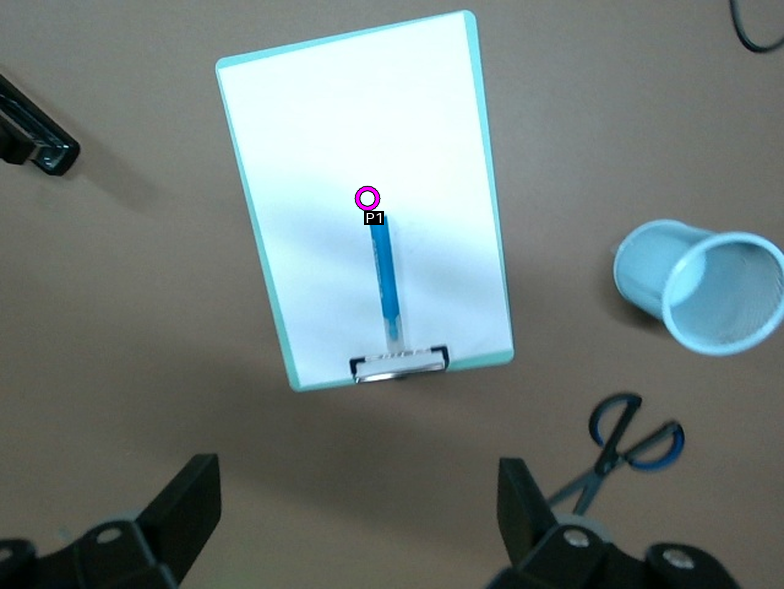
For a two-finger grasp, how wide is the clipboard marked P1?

22.2 centimetres

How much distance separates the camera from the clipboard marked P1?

42.4 centimetres

